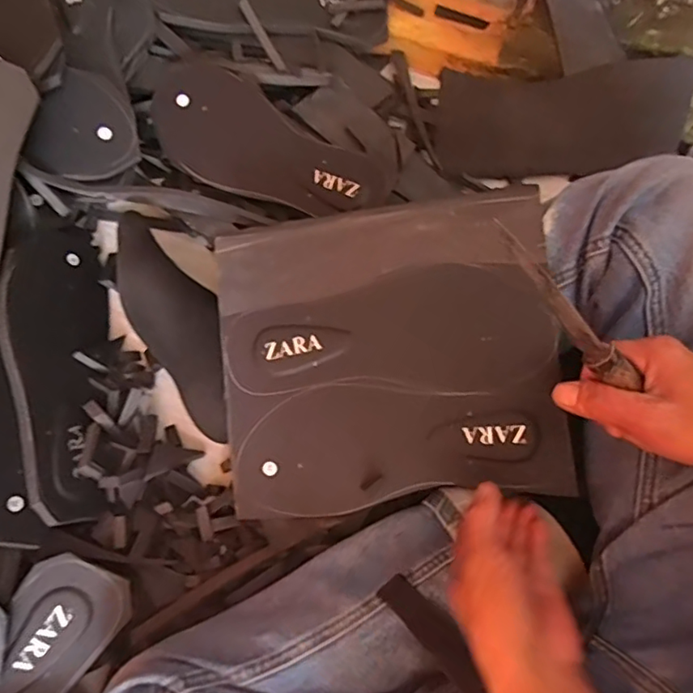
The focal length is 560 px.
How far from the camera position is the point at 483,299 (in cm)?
42.5

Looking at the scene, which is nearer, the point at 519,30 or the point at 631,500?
the point at 631,500

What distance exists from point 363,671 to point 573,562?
17.5 cm

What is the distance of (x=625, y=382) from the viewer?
340 mm

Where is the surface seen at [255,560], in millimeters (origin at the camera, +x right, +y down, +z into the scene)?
(-74, 173, 452)

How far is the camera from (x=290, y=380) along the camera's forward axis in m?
0.448

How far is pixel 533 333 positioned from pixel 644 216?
108 mm

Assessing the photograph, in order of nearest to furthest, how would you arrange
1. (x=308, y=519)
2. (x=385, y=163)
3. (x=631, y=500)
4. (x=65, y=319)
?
(x=631, y=500) → (x=308, y=519) → (x=65, y=319) → (x=385, y=163)

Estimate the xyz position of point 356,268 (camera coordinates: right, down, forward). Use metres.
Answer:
(0.008, -0.061, 0.438)

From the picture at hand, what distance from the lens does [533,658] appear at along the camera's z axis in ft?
0.975

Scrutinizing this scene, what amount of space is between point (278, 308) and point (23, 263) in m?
0.221

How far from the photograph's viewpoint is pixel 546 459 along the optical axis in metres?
0.412

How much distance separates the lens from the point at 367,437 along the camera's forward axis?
0.441m

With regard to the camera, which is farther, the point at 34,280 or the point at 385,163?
the point at 385,163

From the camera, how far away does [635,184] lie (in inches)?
15.69

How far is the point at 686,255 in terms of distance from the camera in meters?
0.381

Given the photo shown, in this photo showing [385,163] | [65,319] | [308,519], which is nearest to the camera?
[308,519]

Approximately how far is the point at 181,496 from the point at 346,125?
388 mm

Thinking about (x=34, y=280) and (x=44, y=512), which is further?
(x=34, y=280)

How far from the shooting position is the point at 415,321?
0.436 meters

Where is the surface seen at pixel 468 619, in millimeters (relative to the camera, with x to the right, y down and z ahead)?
(70, 158, 323)

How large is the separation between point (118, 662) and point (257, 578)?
11.5 cm

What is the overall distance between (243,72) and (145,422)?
348mm
